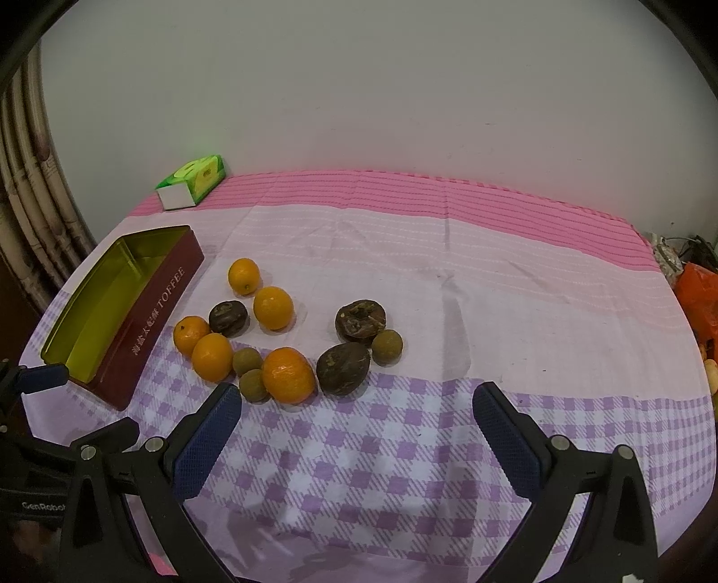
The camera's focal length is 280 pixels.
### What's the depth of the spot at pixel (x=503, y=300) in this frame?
0.258 metres.

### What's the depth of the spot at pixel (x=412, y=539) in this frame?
0.128 metres.

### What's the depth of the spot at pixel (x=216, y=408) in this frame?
0.080 metres.

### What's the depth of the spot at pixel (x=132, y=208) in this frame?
0.629 metres.

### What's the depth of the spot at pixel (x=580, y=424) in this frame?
0.164 metres.

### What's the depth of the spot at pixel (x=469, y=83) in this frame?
0.310 metres.

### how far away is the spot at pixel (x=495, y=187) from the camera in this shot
0.425 metres.

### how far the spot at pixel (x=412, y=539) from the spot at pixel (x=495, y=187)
0.518 metres.

